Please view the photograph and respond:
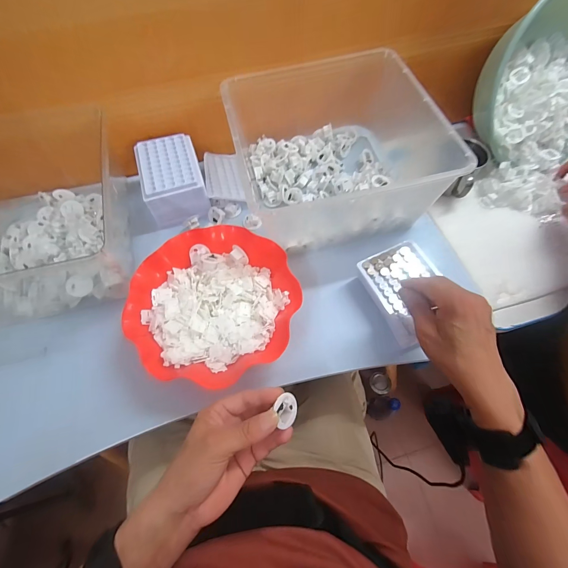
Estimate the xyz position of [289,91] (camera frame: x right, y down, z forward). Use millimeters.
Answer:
(10, -345, 537)

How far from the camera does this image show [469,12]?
0.523 m

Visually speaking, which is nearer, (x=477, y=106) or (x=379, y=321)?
(x=379, y=321)

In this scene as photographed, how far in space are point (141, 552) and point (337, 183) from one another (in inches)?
20.87

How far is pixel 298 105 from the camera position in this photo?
0.562m

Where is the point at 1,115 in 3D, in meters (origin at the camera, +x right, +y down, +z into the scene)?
(-0.419, -0.251, 0.444)

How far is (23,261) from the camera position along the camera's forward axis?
0.427m

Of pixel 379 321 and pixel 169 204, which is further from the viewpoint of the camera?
pixel 169 204

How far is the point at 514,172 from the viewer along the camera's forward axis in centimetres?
57.0

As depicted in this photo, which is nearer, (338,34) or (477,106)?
(338,34)

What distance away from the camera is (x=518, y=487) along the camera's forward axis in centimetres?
27.8

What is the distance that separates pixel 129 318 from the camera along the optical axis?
1.275 feet

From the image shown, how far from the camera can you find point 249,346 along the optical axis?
0.382m

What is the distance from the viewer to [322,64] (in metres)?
0.512

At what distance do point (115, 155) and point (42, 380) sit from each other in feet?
1.235

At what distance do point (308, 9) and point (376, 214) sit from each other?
33.8cm

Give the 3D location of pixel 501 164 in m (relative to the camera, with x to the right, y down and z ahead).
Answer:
(0.420, -0.230, 0.578)

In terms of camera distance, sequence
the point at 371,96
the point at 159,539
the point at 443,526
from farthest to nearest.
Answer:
1. the point at 443,526
2. the point at 371,96
3. the point at 159,539

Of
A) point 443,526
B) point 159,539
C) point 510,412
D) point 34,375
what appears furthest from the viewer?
point 443,526

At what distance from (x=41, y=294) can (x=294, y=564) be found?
1.548 ft

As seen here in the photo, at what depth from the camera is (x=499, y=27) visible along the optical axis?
550 millimetres

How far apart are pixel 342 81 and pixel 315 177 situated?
0.177 meters

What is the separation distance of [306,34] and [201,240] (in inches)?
14.99
